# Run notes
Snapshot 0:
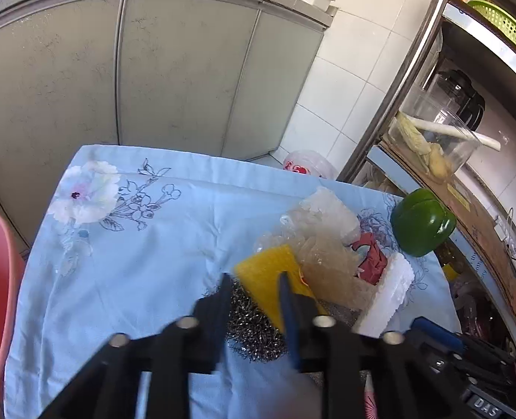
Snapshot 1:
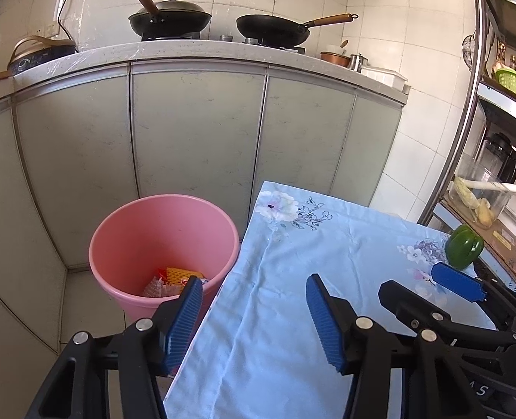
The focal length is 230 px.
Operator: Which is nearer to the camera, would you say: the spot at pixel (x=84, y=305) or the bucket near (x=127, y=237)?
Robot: The bucket near (x=127, y=237)
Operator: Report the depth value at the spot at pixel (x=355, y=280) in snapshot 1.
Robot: 29.9 cm
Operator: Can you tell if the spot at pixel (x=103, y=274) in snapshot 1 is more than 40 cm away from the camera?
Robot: No
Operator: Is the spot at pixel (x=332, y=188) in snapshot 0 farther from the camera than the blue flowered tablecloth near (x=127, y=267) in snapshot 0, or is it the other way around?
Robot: The spot at pixel (x=332, y=188) in snapshot 0
